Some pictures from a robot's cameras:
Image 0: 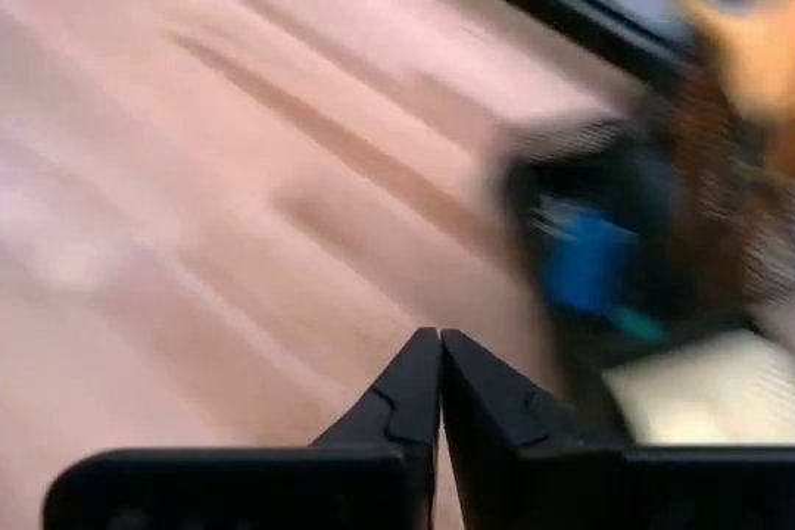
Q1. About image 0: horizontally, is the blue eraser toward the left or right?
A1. right

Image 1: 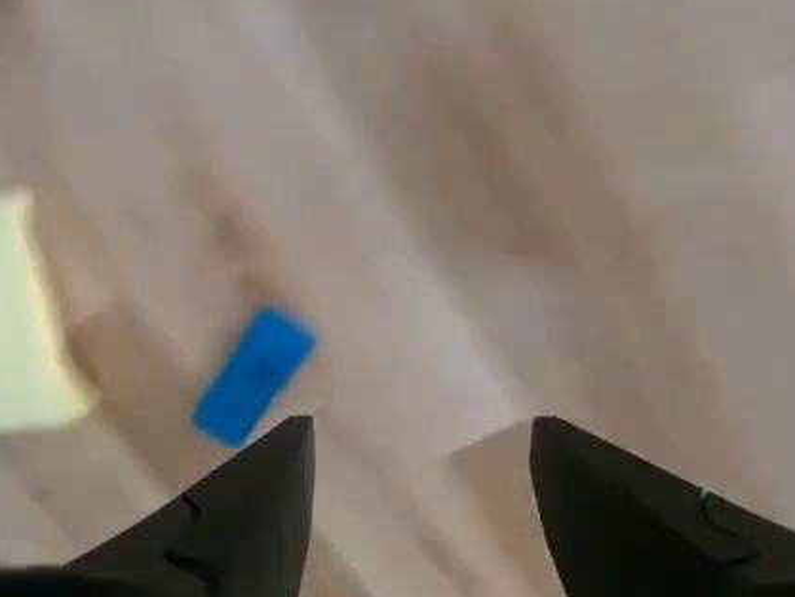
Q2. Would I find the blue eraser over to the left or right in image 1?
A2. left

